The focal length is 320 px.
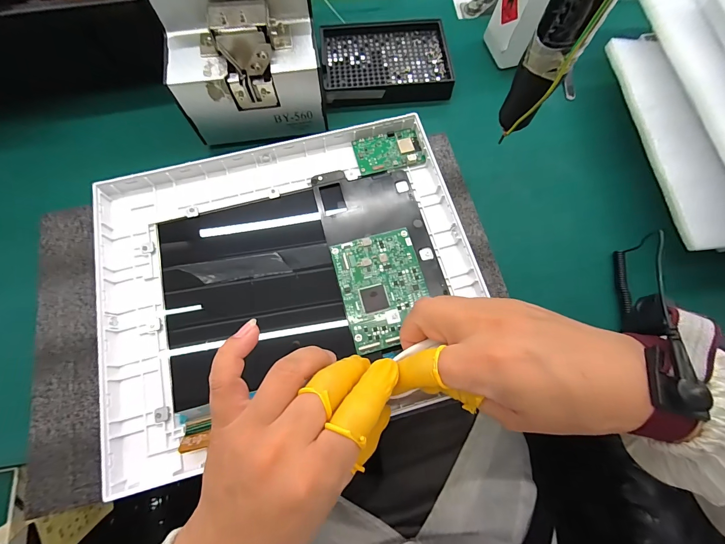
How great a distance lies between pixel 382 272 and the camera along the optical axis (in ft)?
0.891

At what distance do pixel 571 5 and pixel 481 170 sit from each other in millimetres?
163

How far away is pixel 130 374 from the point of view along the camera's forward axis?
0.265m

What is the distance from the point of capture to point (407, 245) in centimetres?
27.9

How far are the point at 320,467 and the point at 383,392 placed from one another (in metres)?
0.048

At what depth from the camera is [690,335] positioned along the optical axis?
16.5 centimetres

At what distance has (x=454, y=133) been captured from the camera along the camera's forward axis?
0.349m

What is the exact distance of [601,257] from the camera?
30.1 centimetres

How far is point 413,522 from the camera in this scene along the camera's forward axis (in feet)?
1.247

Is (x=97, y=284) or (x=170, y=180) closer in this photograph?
(x=97, y=284)

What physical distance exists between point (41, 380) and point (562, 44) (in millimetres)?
446

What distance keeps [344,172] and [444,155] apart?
0.334ft

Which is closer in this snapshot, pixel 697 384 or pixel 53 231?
pixel 697 384

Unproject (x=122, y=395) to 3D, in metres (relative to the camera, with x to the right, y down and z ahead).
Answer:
(-0.190, 0.098, 0.255)

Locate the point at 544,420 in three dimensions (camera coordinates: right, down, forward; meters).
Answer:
(0.095, 0.077, 0.168)

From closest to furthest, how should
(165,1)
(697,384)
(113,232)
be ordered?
(697,384) < (165,1) < (113,232)

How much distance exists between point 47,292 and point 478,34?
1.702 feet

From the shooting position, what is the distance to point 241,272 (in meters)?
1.100

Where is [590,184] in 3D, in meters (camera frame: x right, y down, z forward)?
(0.220, -0.085, 0.312)

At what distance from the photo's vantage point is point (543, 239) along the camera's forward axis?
0.307m

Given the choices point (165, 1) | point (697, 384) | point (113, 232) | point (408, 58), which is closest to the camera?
point (697, 384)

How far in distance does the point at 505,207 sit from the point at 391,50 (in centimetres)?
21.5

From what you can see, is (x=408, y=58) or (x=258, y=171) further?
(x=408, y=58)
